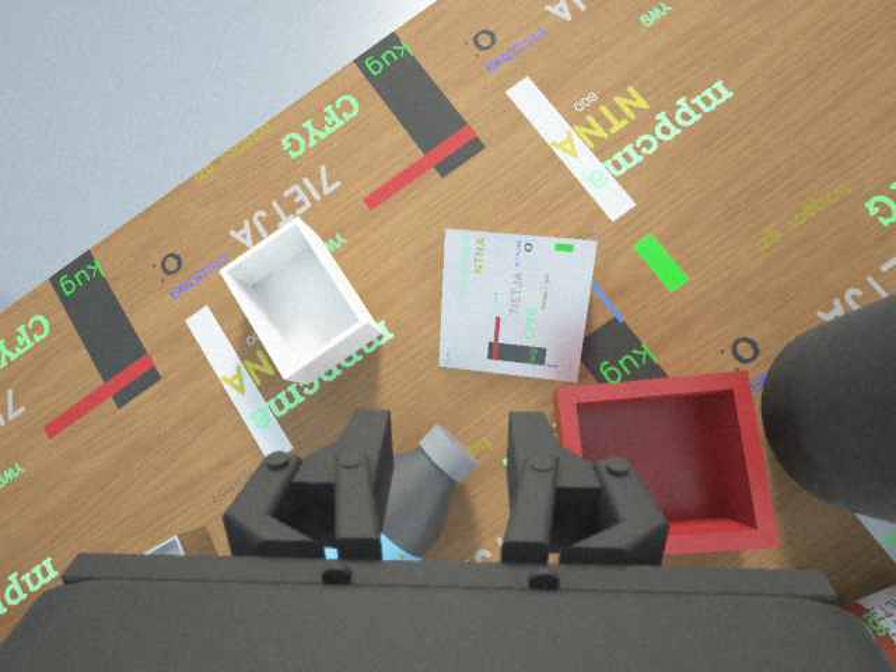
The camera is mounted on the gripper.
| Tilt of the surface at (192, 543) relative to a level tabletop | 90° |
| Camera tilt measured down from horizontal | 78° |
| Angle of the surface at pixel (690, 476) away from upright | 90° |
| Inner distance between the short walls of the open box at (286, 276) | 7cm |
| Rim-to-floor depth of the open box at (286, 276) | 3cm |
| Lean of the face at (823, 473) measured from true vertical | 1° |
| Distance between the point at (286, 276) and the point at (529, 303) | 15cm |
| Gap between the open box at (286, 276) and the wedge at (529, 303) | 4cm |
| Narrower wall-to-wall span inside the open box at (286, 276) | 5cm |
